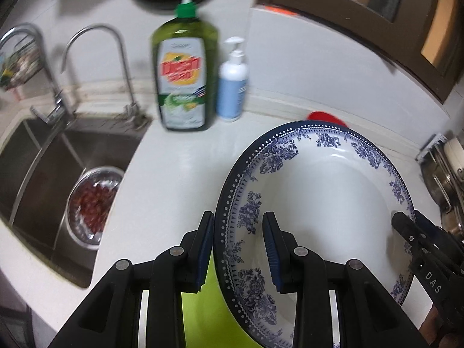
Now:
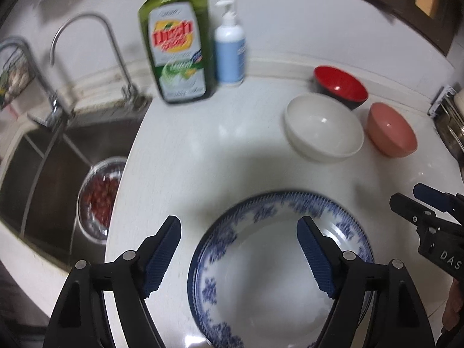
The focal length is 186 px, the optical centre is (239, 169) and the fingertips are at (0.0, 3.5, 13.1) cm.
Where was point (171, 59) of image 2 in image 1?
[175, 90]
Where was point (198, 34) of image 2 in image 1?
[205, 71]
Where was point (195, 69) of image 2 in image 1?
[197, 103]
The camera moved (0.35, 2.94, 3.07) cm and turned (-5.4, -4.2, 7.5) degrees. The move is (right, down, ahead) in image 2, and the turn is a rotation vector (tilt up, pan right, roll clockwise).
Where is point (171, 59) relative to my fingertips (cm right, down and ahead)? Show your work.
In image 1: (175, 90)
Lens distortion: too large to triangulate
Depth ≈ 23.8 cm
Right of the camera ≈ -10.6 cm
Down from the camera ≈ -17.1 cm
From the fingertips = (right, down, depth) − fingertips = (-10.6, -17.1, 23.8) − (0.0, 3.5, 13.1) = (-10.6, -20.6, 10.7) cm
Between the fingers? no
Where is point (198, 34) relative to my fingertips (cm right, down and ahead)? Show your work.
In image 1: (205, 71)
Lens distortion: too large to triangulate
Depth ≈ 21.7 cm
Right of the camera ≈ -5.9 cm
Down from the camera ≈ -20.0 cm
From the fingertips = (right, down, depth) − fingertips = (-5.9, -20.0, 21.7) − (0.0, 3.5, 13.1) = (-5.9, -23.5, 8.6) cm
Between the fingers? no
